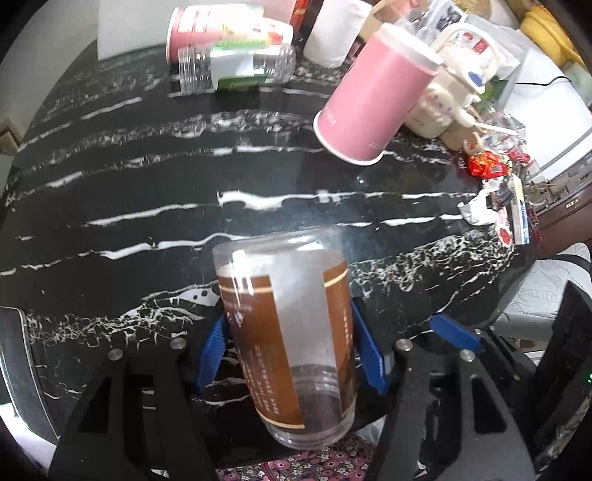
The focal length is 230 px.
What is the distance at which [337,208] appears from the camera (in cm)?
20.2

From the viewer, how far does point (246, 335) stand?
83mm

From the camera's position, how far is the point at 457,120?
208 millimetres

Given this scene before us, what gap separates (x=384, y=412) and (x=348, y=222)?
18.5 cm

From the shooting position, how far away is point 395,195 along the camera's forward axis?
0.23 meters

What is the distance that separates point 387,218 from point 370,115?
10.1 cm

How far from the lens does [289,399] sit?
79 millimetres

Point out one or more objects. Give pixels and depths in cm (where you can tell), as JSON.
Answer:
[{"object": "clear plastic cup", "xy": [292, 333]}, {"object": "black marble table", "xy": [184, 177], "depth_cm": 17.3}]

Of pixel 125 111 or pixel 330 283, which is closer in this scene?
pixel 330 283

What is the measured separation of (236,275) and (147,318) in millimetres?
107

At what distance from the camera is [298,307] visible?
0.08 m

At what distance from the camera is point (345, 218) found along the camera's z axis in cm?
20.0

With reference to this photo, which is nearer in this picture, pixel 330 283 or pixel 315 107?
pixel 330 283

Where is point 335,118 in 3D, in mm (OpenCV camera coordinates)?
(42, -116, 198)

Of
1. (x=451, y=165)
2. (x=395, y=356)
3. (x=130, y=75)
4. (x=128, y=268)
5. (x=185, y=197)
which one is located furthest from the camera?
(x=451, y=165)

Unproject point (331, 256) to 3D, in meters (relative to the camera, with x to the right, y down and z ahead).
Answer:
(0.015, 0.007, 0.086)

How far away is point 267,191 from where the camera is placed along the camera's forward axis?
0.19 m

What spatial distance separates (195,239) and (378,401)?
0.679 feet
